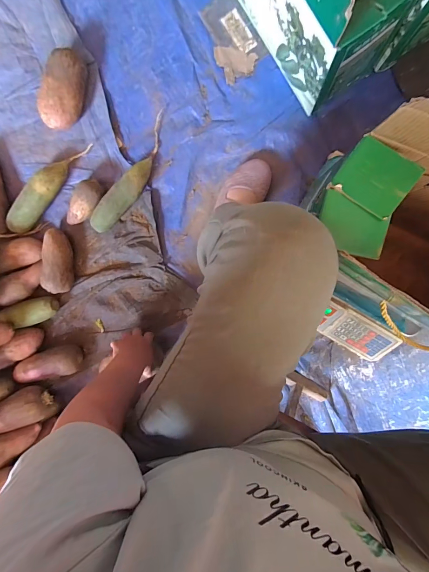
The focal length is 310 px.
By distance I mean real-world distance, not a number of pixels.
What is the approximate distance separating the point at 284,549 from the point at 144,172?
25.73 inches

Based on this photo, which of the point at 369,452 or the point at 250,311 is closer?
the point at 250,311

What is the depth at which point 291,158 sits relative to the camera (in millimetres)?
667

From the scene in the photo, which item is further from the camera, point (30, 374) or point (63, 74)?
point (30, 374)

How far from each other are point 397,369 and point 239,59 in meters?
0.759

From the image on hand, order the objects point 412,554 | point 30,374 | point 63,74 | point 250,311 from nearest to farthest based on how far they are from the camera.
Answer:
point 250,311, point 412,554, point 63,74, point 30,374

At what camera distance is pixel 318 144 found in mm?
663

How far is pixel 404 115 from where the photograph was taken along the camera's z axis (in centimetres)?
27.9

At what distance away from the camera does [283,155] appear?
0.668 meters

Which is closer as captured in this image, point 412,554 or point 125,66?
point 412,554

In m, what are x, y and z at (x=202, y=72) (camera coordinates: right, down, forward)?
(-0.025, -0.448, 0.655)

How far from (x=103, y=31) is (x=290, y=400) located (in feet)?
2.894

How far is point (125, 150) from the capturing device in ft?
2.278

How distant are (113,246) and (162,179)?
18.9 cm

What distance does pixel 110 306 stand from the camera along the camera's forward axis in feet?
2.393

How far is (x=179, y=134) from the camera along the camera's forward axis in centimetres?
67.4

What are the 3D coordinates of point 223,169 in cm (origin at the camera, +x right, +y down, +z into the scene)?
(2.0, -25.4, 68.2)

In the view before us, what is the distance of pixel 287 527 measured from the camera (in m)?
0.223

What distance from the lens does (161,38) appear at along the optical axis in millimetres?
651

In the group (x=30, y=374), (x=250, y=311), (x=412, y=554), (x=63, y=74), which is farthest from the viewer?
(x=30, y=374)

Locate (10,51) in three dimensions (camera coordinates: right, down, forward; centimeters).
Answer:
(-43.3, -49.8, 66.3)

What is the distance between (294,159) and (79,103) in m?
0.466

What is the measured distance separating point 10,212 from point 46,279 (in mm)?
166
